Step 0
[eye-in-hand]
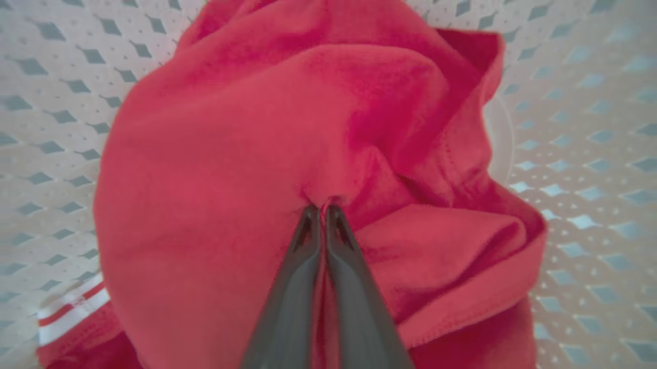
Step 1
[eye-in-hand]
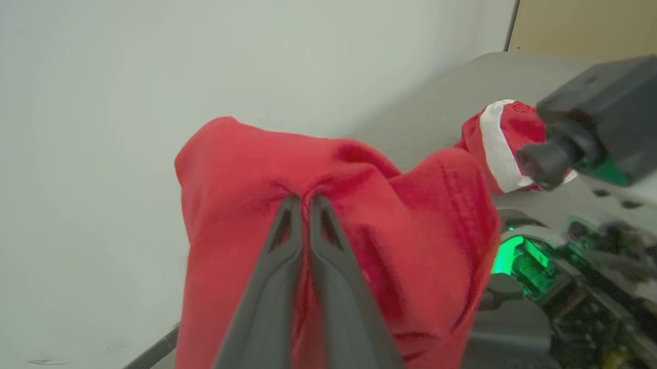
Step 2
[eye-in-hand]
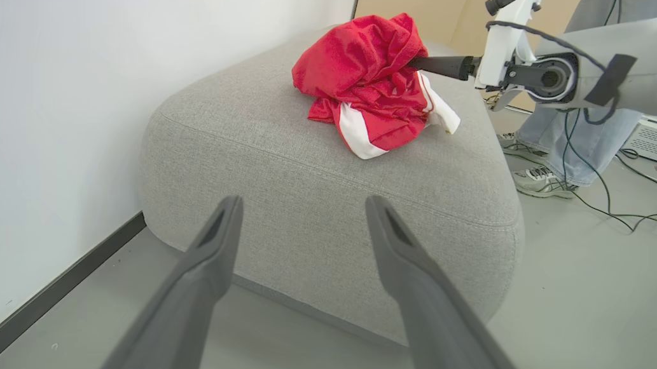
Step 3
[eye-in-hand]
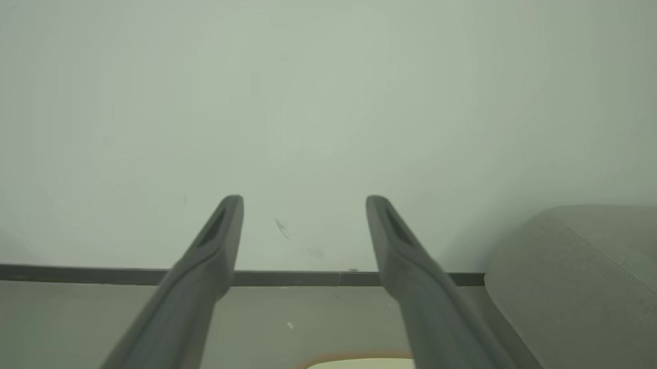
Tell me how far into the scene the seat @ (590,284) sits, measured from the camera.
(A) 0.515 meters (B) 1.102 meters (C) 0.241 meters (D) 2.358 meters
A
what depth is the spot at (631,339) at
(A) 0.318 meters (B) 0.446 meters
B
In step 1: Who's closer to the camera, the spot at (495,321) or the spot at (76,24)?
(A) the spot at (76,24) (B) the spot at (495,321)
B
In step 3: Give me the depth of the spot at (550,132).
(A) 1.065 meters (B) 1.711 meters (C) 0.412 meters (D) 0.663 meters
D
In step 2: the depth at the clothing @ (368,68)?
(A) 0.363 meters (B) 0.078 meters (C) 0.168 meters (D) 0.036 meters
A
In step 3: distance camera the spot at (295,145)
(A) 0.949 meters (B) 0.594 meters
B
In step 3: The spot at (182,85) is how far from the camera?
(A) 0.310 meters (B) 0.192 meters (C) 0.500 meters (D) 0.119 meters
C
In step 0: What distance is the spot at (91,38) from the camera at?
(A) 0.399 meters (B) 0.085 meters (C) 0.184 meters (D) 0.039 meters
B
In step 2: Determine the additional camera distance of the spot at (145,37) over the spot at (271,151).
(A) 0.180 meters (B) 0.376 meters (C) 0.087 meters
C
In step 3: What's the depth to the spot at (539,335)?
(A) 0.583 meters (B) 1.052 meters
A
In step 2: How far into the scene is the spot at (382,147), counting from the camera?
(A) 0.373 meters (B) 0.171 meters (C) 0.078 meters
A
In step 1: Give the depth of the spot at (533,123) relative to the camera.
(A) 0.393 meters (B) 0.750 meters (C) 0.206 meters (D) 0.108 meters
A
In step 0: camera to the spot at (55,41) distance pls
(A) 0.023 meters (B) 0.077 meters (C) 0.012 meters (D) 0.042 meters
B
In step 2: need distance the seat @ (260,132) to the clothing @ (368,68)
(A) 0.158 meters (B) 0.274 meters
A
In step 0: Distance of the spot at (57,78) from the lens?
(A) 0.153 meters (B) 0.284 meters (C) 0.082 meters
C
